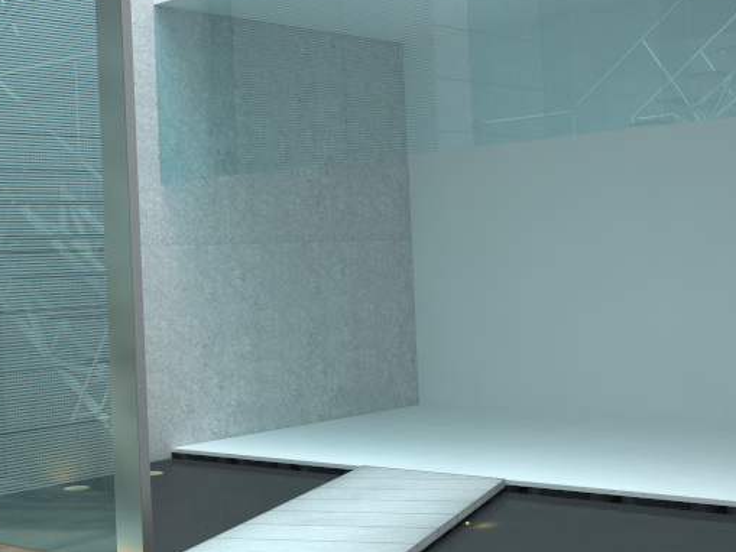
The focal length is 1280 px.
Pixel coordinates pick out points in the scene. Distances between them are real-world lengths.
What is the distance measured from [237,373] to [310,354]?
2.14ft

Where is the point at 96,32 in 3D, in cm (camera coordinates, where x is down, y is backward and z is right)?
(-56, -296, -63)

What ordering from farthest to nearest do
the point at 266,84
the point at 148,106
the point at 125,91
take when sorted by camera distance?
1. the point at 148,106
2. the point at 266,84
3. the point at 125,91

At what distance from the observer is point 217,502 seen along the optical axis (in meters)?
6.14

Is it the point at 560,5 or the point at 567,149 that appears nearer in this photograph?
the point at 560,5

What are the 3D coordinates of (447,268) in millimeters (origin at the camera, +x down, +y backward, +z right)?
(-58, -9146, 569)

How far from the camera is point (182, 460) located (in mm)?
7555

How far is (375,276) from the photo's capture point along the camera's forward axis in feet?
29.7

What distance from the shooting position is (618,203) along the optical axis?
8.19 m

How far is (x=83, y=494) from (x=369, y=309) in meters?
5.99

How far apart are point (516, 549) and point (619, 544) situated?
0.39 metres

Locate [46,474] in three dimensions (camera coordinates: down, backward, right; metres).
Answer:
(0.48, -3.14, -0.78)

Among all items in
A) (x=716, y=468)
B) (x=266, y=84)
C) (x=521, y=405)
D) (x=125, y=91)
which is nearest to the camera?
(x=125, y=91)

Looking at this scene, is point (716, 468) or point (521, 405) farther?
point (521, 405)

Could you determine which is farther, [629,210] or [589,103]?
[629,210]

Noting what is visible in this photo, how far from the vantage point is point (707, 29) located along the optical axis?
207 inches

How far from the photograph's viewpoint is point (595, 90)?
221 inches

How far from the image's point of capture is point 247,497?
20.4 ft

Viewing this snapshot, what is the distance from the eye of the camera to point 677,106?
17.6 ft

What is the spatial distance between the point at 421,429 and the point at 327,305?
3.99ft

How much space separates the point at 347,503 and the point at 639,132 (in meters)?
3.60

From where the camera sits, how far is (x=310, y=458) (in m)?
6.97

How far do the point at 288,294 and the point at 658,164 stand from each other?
252 centimetres
